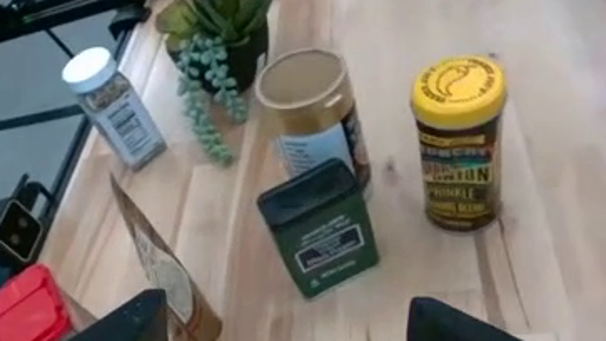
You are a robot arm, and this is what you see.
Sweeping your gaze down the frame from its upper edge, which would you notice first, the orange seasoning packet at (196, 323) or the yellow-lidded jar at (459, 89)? The yellow-lidded jar.
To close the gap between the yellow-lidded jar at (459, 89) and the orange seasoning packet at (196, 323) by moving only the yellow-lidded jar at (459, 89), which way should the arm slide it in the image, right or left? Left.
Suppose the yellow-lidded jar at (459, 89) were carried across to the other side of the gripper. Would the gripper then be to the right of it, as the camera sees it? Yes.
